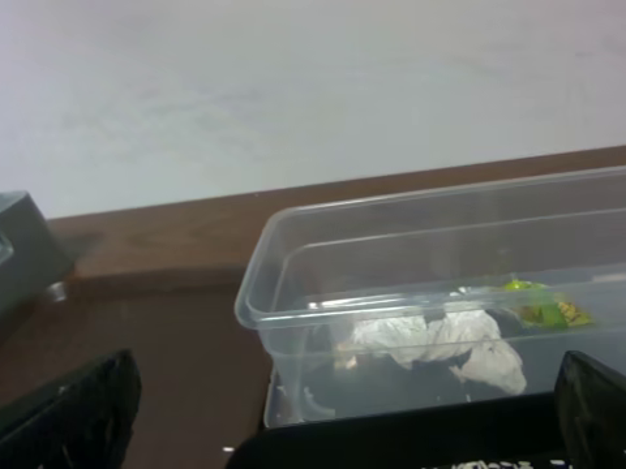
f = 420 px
From the camera's point of view, is the surface at (558, 61) or the surface at (26, 331) farther away?
the surface at (558, 61)

The surface at (26, 331) to the surface at (144, 237), how far?
approx. 7.2in

How far back from the lens is the surface at (420, 405)?
approx. 10.5in

Check which of the surface at (286, 267) and the surface at (144, 237) is farther from the camera.
the surface at (144, 237)

Please tell me whether the surface at (219, 326) or the surface at (72, 235) is farther from the camera.
the surface at (72, 235)

